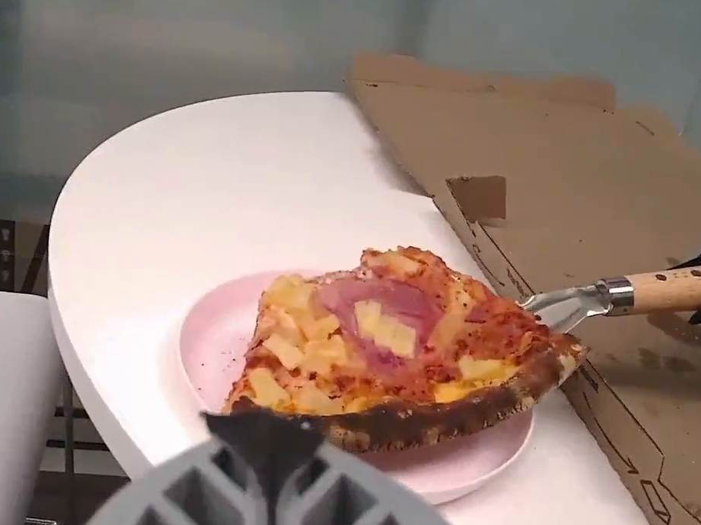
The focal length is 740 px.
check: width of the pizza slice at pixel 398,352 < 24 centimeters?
Yes
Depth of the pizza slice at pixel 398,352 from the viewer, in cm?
35.5 centimeters
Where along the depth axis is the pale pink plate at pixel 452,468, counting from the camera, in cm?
34.7 centimeters
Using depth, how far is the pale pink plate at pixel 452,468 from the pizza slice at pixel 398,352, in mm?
60 millimeters
